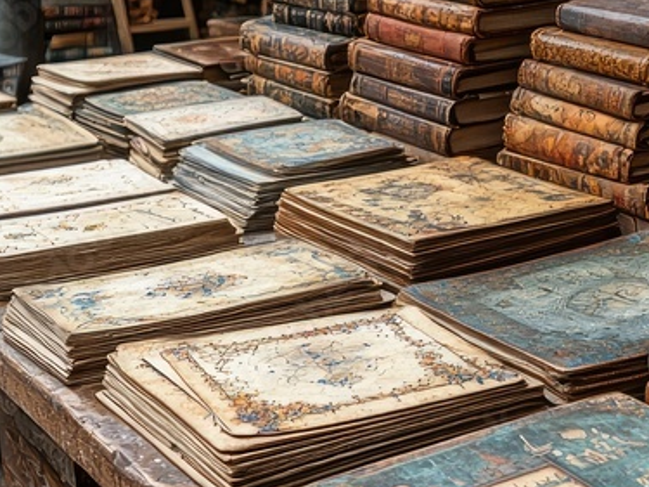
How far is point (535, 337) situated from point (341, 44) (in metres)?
1.48

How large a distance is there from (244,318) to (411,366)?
37cm

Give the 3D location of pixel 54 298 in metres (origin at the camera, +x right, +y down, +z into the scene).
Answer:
(-0.41, 0.08, 2.45)

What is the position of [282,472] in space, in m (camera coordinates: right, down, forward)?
(-0.05, 0.28, 1.89)

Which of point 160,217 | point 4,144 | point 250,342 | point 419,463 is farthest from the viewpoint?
point 4,144

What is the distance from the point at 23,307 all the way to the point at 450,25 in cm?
109

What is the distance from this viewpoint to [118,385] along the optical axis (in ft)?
7.13

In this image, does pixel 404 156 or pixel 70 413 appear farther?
pixel 404 156

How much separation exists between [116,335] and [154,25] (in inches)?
212

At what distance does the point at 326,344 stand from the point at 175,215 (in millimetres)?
696

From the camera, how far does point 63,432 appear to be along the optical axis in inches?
89.0

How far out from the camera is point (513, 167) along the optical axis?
2967 mm

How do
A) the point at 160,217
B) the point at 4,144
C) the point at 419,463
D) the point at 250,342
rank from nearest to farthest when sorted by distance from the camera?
the point at 419,463 → the point at 250,342 → the point at 160,217 → the point at 4,144

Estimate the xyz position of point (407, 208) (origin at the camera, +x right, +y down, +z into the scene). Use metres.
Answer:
(0.14, -0.06, 2.66)

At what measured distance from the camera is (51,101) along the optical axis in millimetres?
3822

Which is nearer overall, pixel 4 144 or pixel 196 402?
pixel 196 402

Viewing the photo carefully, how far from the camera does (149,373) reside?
83.4 inches

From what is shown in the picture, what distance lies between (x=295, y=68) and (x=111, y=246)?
1075 mm

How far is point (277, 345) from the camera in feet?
7.16

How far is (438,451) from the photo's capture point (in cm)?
186

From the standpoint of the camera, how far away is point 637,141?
8.68ft

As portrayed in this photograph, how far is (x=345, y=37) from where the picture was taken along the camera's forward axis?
3.53m

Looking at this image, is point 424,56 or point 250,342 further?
point 424,56
